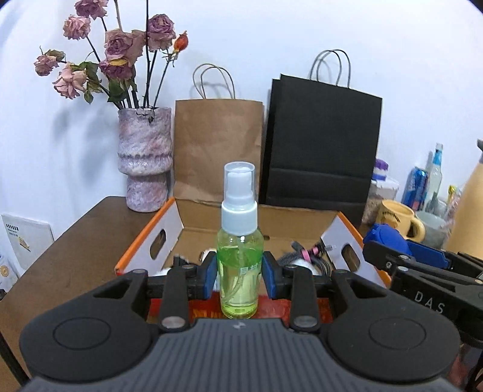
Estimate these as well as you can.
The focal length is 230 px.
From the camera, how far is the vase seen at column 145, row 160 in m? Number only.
0.45
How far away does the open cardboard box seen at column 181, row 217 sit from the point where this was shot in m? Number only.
0.43
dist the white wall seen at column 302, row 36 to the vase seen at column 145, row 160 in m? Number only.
0.49
